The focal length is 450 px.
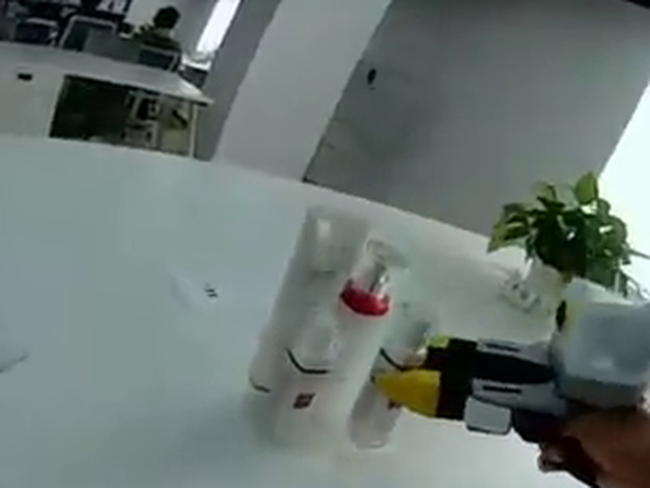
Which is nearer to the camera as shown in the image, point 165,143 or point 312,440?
point 312,440

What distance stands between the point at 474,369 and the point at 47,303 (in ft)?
1.259

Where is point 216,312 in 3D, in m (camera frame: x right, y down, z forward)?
(-0.119, 0.072, 0.479)

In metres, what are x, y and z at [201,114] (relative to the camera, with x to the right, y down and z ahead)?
(-0.818, -0.886, 2.853)

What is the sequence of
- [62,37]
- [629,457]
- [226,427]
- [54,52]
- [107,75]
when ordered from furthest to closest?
[62,37] > [54,52] > [107,75] > [226,427] > [629,457]

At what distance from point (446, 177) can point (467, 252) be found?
5.880 feet

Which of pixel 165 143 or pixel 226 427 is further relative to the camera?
pixel 165 143

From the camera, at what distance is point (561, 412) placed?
0.240m

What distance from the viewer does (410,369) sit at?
0.983ft

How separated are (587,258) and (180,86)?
228.4 cm

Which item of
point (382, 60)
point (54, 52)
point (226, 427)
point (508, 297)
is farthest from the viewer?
point (382, 60)

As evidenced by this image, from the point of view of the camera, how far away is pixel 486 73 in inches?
110.00

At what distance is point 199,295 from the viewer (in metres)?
0.499

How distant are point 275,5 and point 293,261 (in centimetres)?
250.3

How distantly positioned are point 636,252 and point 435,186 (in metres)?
2.112

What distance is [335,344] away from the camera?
12.82 inches

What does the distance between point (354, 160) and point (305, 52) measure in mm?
1158

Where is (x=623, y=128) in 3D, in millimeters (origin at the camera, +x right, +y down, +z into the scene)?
(1661, -739, 2113)

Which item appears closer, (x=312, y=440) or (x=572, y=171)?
(x=312, y=440)

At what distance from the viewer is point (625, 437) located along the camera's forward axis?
224mm

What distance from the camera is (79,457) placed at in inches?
9.75

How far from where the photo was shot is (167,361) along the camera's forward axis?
0.375 meters

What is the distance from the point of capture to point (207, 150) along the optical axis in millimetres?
2710
